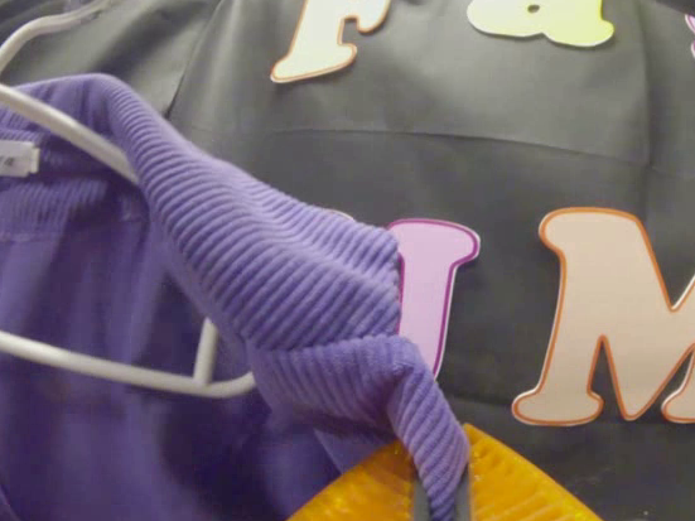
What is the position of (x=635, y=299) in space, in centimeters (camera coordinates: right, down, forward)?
(32.0, 5.1, 36.5)

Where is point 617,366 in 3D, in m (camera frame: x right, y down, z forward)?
(0.308, 0.144, 0.375)

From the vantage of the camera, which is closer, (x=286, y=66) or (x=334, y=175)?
(x=334, y=175)

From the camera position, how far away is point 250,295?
0.10m

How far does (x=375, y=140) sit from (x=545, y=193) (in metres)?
0.25

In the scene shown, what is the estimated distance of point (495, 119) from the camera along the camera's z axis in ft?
1.55

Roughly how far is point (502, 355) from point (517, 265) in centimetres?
12.6

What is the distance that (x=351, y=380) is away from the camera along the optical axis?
107 millimetres

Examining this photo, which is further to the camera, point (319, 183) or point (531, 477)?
point (319, 183)

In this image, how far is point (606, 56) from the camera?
1.403 ft

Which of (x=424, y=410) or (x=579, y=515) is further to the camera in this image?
(x=424, y=410)

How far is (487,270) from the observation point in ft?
1.50

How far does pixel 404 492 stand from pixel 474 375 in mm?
409

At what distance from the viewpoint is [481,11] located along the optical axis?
519 millimetres

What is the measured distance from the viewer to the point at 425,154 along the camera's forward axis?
503mm

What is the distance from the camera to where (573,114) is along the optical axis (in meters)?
0.43

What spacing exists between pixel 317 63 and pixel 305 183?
25.5cm
